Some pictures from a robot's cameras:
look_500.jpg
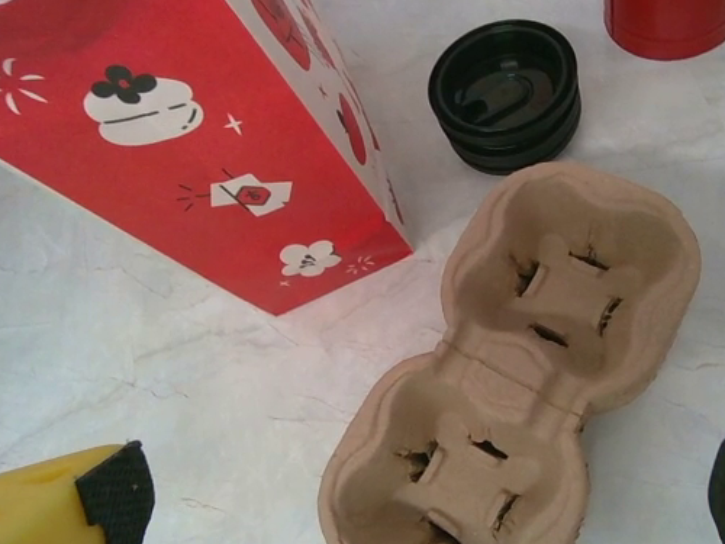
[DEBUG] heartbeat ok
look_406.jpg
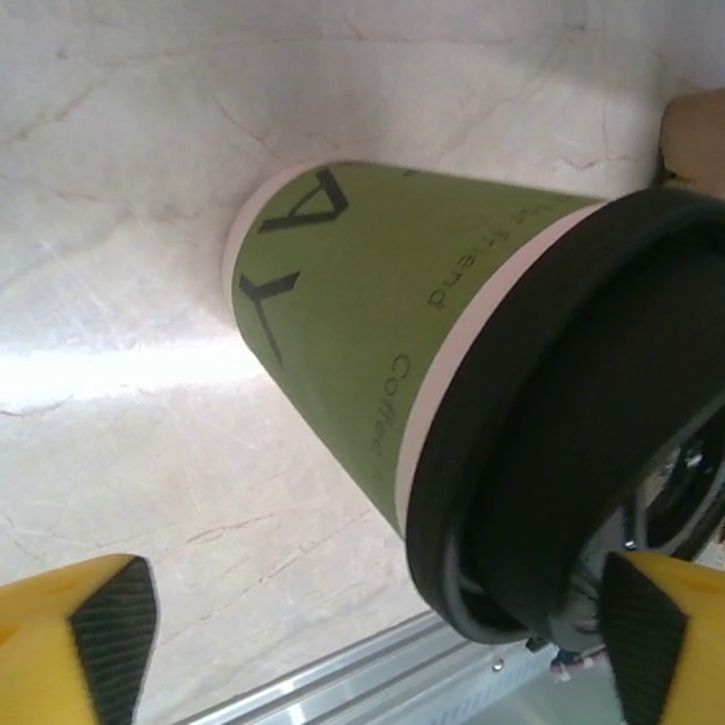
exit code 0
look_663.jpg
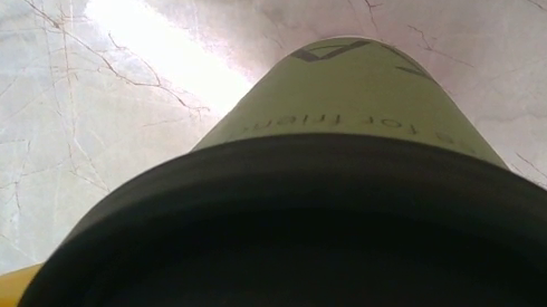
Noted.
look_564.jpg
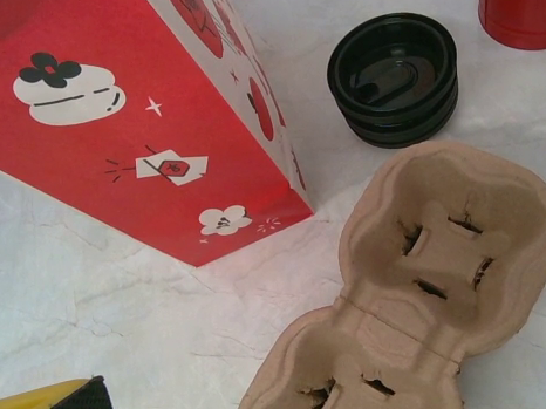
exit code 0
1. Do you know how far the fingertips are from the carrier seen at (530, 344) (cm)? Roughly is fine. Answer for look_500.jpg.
17 cm
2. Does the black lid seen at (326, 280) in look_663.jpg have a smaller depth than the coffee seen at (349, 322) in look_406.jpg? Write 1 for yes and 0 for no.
1
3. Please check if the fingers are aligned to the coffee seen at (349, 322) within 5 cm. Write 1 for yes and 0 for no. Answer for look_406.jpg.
1
